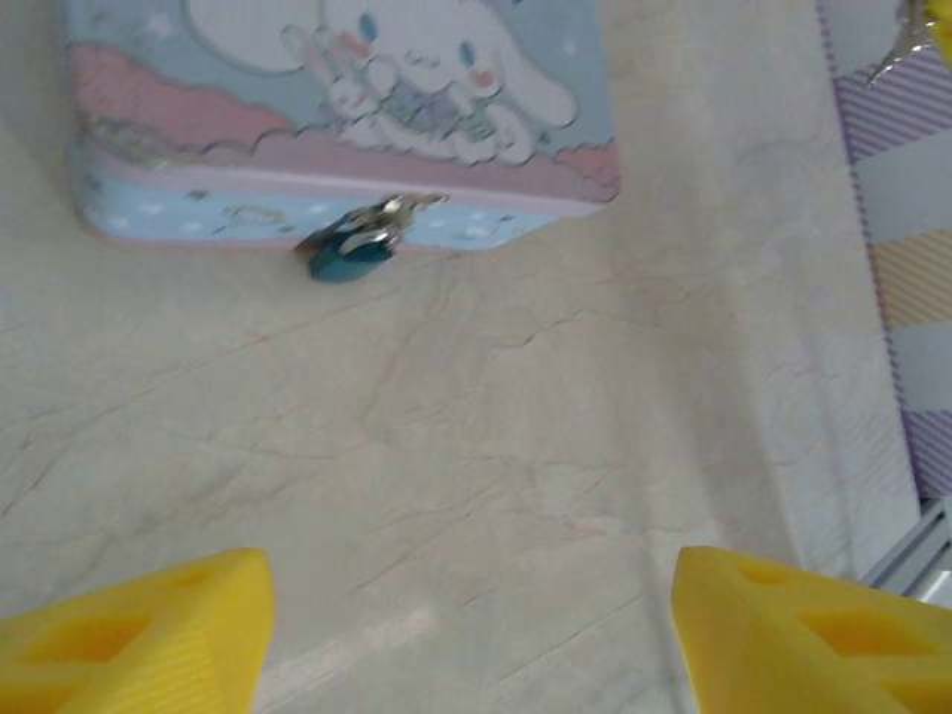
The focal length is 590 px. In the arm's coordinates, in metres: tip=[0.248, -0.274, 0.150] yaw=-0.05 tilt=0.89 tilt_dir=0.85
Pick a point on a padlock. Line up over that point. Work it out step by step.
Padlock: pixel (354, 253)
Where the gripper would land: (234, 526)
Gap right in the picture ≈ 0.026 m
Gap up in the picture ≈ 0.093 m
Picture right, in the arm's axes = (cos(yaw), sin(yaw)) = (cos(-0.05), sin(-0.05)) = (0.999, -0.050)
Picture up, in the arm's axes = (-sin(yaw), cos(yaw)) = (0.050, 0.999)
Move = gap right × picture right + gap up × picture up = 0.026 × (0.999, -0.050) + 0.093 × (0.050, 0.999) = (0.031, 0.092) m
New position = tip + move = (0.248, -0.274) + (0.031, 0.092) = (0.279, -0.182) m
Length of the move = √(0.031² + 0.092²) = 0.097 m
Lined up already (within 0.02 m)? 0.097 ≥ 0.02, so no
